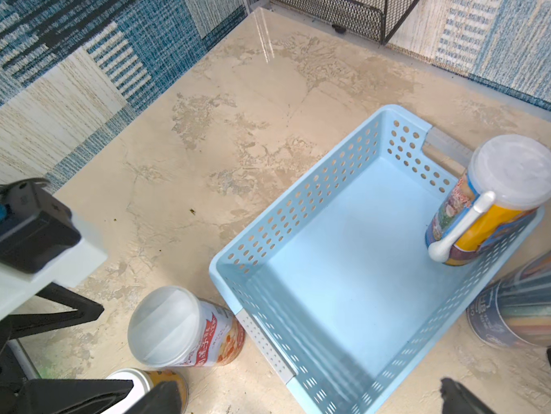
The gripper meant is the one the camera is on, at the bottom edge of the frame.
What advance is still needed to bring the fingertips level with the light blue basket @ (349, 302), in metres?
0.222 metres
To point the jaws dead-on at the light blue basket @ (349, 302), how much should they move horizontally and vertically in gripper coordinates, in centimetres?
Right: 5.1 centimetres, down: 13.1 centimetres
